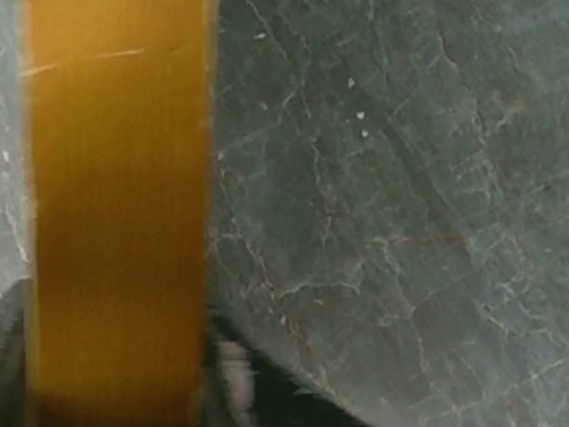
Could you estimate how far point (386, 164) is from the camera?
35.2 cm

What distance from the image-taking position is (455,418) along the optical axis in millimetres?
363

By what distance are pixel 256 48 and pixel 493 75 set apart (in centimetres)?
10.0

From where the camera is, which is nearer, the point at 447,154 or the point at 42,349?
the point at 42,349

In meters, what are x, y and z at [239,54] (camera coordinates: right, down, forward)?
(-0.021, -0.070, 0.374)

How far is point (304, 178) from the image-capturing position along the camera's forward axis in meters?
0.372

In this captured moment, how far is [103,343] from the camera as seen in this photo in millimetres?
104

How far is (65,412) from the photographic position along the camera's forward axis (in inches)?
4.10

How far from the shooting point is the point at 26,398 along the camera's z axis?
103 mm

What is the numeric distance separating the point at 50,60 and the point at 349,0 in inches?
10.41

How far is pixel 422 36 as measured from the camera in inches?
13.04

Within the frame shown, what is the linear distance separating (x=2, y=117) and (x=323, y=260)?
0.210 meters

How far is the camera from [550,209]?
0.324 m

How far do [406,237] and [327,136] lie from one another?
5.2 cm

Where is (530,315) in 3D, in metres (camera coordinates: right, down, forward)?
(0.088, 0.037, 0.337)

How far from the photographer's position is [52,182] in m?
0.096

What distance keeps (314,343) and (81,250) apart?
297mm

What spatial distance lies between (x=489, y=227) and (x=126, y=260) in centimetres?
25.3

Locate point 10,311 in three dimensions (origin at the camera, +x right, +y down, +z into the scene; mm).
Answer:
(-39, 14, 118)
